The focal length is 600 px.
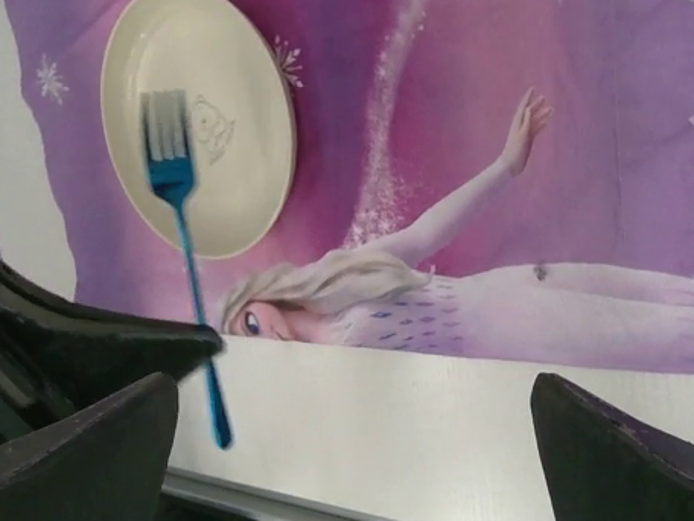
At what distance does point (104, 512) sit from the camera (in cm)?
10.4

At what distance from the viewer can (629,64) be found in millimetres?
303

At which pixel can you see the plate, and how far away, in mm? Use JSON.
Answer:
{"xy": [241, 81], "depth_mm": 442}

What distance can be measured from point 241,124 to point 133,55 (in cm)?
11.5

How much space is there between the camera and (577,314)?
0.349 metres

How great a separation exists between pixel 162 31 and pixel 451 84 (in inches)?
9.52

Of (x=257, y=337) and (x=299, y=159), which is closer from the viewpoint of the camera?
(x=299, y=159)

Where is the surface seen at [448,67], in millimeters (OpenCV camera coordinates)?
(60, -113, 357)

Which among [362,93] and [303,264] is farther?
[303,264]

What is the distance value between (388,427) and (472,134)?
0.229 metres

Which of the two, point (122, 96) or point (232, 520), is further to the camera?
point (232, 520)

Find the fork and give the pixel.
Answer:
[181, 220]

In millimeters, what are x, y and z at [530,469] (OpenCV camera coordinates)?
(126, 143, 395)

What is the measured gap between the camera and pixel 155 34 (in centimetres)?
47.3

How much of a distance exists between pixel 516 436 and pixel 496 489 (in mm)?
49

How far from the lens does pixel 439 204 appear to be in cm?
38.3

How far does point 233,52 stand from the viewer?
0.438m

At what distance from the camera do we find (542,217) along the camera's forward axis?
34.6 centimetres

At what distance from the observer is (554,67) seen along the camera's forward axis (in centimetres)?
32.4
